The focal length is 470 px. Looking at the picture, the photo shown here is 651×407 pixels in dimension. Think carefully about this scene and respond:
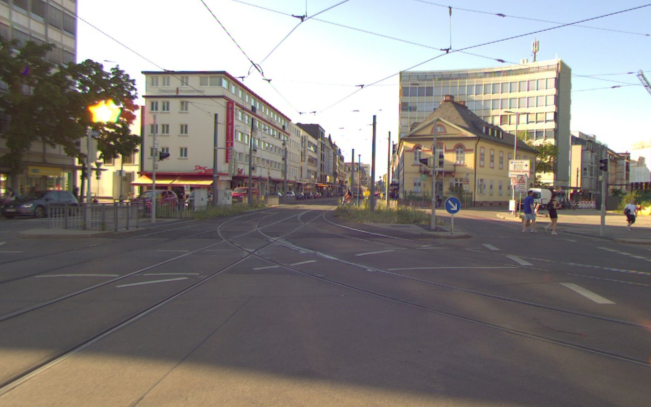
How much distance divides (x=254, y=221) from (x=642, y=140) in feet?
200

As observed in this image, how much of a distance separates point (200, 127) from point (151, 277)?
53.8 metres

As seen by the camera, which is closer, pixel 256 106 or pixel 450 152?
pixel 450 152

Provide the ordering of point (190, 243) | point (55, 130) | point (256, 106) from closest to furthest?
point (190, 243)
point (55, 130)
point (256, 106)

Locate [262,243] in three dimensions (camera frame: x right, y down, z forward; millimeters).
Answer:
(-1788, 1100, 13483)

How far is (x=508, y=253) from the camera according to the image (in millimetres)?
11782

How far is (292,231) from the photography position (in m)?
17.7

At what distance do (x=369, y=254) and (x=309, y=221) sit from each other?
1214cm

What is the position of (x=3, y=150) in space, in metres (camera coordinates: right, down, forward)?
(-23.57, -3.72, 35.41)

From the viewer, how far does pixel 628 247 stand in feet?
45.5

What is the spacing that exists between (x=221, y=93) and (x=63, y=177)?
22.6m

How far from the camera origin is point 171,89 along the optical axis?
59.8 m

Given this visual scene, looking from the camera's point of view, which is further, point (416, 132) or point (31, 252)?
point (416, 132)

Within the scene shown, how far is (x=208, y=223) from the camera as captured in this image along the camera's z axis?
20444 mm

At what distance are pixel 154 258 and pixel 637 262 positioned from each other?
35.5 feet

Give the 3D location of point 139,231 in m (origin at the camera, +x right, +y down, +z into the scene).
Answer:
(-6.37, 0.94, 16.42)

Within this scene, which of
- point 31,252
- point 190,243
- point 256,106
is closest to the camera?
point 31,252

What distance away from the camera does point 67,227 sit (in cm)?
1717

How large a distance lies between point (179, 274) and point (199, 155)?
53.2 metres

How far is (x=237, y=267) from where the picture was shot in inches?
366

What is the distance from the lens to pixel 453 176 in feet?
202

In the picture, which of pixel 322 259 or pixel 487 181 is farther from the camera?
pixel 487 181

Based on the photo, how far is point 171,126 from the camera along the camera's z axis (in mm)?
59942
